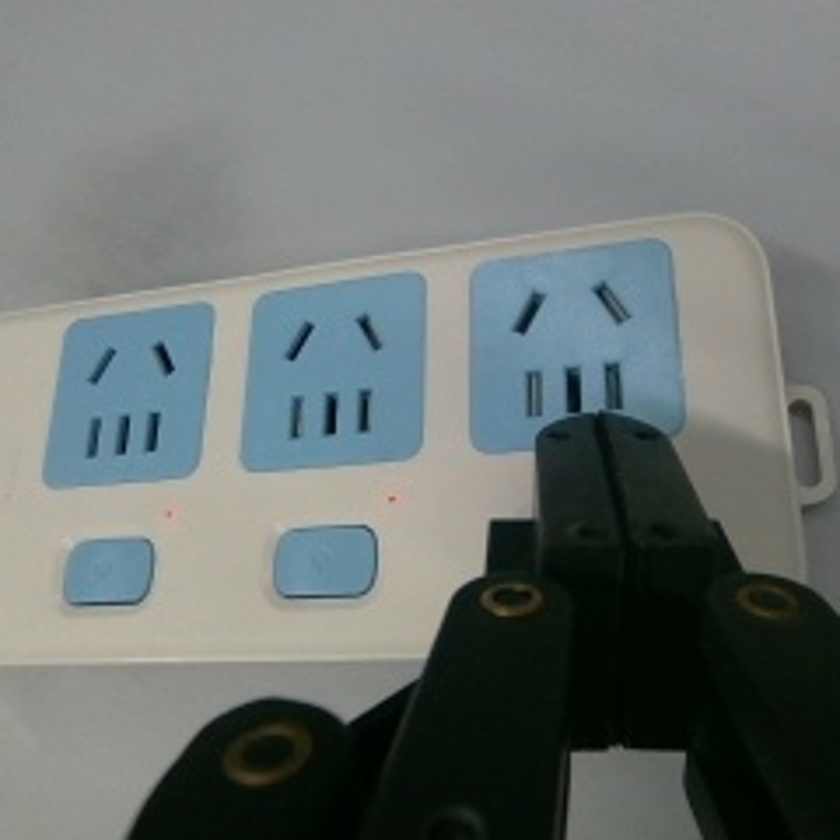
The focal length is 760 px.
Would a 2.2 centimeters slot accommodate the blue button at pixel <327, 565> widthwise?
yes
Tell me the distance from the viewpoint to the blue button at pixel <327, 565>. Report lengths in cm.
12.2 centimeters
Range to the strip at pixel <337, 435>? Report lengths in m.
0.128 meters
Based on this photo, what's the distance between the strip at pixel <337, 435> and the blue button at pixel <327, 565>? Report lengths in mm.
21 millimeters
